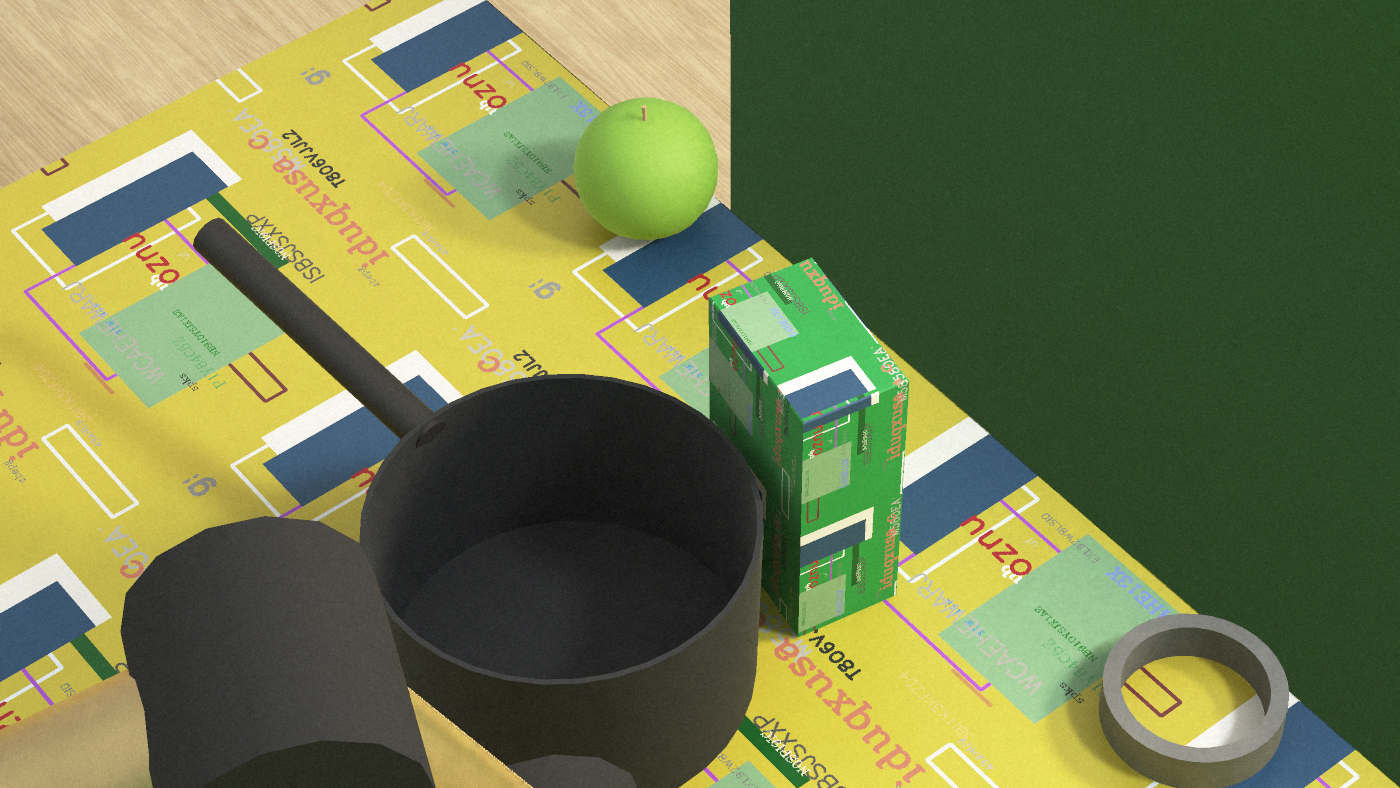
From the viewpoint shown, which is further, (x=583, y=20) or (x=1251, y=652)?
(x=583, y=20)

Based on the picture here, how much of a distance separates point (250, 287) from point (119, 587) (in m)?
0.179

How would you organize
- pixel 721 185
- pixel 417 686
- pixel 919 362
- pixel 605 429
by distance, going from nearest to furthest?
pixel 417 686, pixel 605 429, pixel 919 362, pixel 721 185

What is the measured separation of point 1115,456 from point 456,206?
52.4 centimetres

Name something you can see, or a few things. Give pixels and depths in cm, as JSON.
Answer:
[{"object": "pot", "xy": [551, 552], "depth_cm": 168.8}]

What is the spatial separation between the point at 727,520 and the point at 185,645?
49.8 cm

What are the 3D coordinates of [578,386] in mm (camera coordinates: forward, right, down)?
(1627, -63, -4)

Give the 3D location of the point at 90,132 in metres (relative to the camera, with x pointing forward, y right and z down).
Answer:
(3.276, -0.634, -0.272)

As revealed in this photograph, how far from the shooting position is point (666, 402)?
1615 millimetres

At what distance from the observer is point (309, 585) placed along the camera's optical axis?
119.5 cm

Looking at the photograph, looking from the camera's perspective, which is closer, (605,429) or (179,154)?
(605,429)

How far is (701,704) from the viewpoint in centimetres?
155.2

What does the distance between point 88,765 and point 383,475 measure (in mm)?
396

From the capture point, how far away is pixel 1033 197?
2.061 metres

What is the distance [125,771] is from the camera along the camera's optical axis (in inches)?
47.13

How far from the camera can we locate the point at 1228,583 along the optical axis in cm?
209.8

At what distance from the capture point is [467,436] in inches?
64.24

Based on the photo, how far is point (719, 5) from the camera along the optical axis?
11.165ft
